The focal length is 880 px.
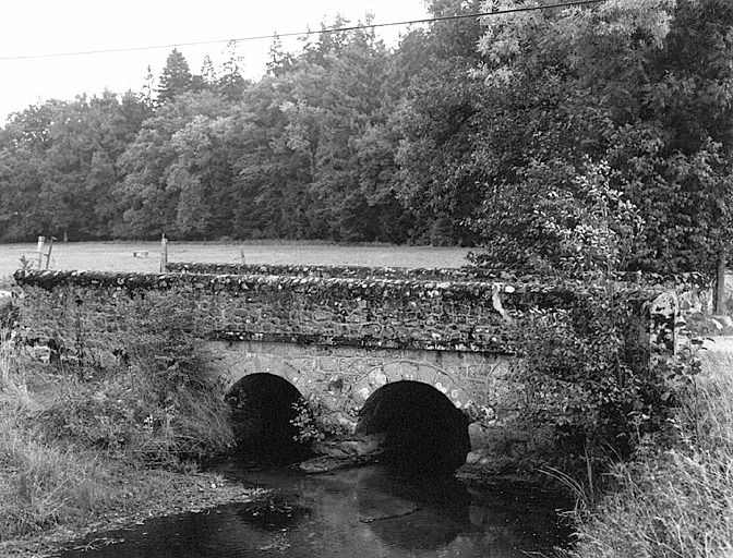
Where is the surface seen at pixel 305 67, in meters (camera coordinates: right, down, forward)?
(-3.63, -12.70, 52.69)

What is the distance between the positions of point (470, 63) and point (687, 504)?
55.3ft

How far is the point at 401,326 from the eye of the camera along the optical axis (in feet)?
39.5

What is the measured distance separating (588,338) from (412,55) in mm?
30368

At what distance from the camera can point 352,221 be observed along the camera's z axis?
4509 centimetres

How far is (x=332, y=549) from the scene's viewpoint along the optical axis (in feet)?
31.7

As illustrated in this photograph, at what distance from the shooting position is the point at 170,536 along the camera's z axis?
10.0 meters

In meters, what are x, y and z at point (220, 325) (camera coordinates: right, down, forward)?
(-2.21, 0.70, 13.35)

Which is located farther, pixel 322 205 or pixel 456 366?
pixel 322 205

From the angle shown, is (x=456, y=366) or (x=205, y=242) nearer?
(x=456, y=366)

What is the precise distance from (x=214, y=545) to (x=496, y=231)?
10933 millimetres

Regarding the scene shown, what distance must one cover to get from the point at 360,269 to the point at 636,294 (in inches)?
307

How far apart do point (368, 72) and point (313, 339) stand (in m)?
35.8

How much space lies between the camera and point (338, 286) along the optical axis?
1239 centimetres

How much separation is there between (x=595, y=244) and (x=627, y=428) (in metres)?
2.03

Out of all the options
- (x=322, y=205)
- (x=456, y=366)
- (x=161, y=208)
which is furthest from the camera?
(x=161, y=208)

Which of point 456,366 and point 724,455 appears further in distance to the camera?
point 456,366

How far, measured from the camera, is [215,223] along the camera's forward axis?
5325 cm

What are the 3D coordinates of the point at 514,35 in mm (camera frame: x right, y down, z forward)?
(3349, -5524, 19938)

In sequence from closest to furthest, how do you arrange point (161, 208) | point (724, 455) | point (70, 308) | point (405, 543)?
point (724, 455) → point (405, 543) → point (70, 308) → point (161, 208)

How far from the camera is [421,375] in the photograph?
1200 centimetres

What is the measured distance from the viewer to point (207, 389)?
13367 millimetres

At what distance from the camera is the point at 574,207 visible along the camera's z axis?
10219 mm
